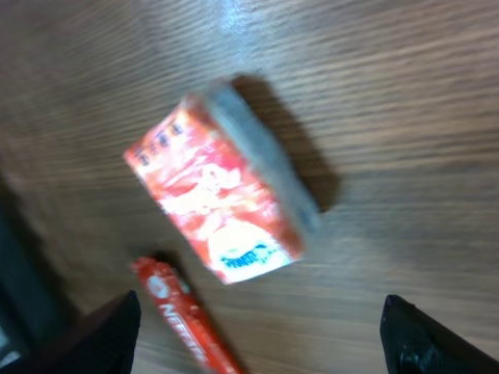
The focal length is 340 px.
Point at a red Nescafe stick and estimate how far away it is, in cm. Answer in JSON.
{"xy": [181, 311], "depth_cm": 20.0}
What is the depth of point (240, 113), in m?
0.124
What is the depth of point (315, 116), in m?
0.129
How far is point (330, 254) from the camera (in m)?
0.153
